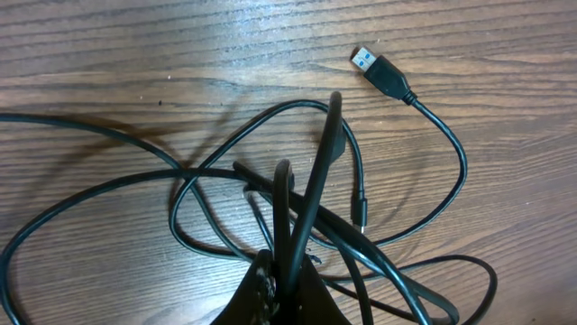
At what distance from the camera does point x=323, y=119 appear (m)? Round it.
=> 0.20 m
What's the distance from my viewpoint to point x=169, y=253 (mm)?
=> 198 mm
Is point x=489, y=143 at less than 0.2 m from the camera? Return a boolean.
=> False
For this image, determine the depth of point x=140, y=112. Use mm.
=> 167 mm
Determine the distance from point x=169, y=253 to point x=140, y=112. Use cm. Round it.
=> 10 cm
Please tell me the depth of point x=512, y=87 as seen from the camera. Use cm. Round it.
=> 24 cm
